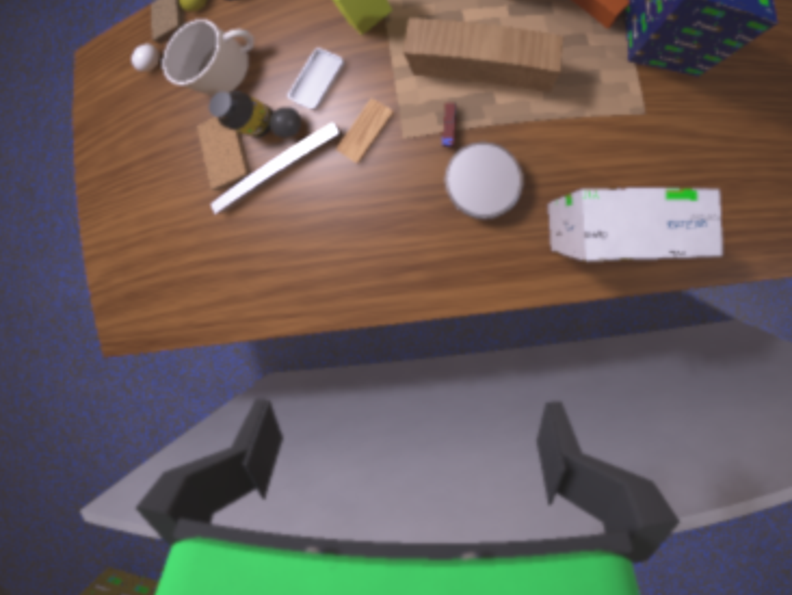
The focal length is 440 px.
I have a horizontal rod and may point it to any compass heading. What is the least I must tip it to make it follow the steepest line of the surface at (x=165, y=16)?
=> 2°.
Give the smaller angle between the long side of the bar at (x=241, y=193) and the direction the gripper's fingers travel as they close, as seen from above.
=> 26°.
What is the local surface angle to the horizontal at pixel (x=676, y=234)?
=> 0°.
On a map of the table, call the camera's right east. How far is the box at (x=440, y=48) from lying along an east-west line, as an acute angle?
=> 7°.
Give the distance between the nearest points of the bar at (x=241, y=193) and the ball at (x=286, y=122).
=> 1.6 cm.
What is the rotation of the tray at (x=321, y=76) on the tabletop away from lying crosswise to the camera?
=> 60°.
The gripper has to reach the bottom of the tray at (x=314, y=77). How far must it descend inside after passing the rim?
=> 1.0 cm.
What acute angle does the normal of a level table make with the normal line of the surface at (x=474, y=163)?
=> 0°.
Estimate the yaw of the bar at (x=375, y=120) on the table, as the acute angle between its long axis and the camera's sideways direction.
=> 56°.
